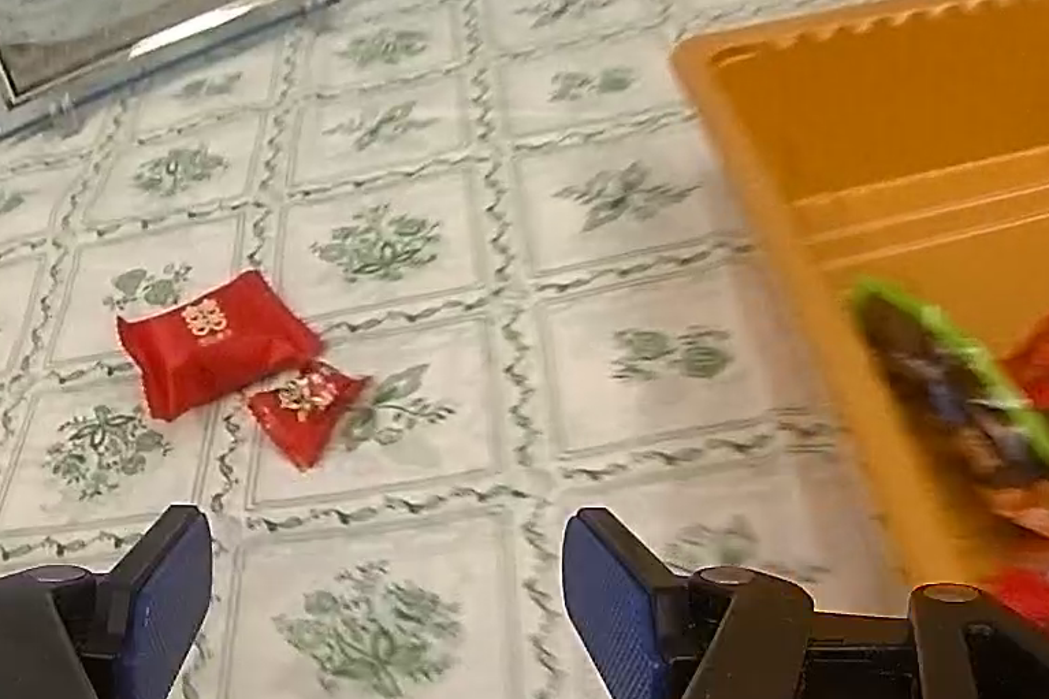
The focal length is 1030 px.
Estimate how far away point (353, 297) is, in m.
0.39
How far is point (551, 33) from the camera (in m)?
0.51
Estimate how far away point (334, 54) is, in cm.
55.7
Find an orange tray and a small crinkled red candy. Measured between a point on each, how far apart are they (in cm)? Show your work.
Orange tray: at (1020, 149), depth ≈ 35.0 cm
Small crinkled red candy: at (238, 334), depth ≈ 36.4 cm
Gap in the image plane ≈ 31.4 cm
Depth gap = 36.4 - 35.0 = 1.4 cm
Straight-line distance = √(gap in the image plane² + depth gap²) = √(31.4² + 1.4²) = 31.4 cm
